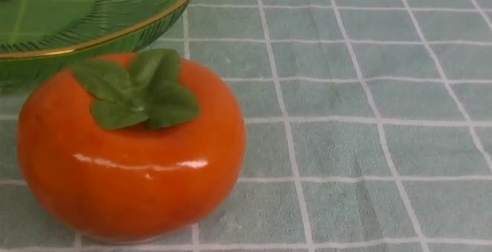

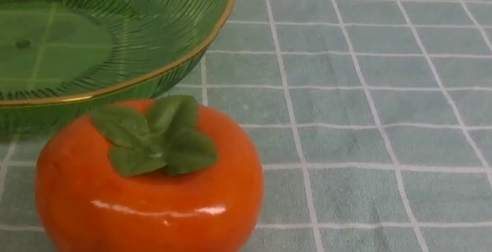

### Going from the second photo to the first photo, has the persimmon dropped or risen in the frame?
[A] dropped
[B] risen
B

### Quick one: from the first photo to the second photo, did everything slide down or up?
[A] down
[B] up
A

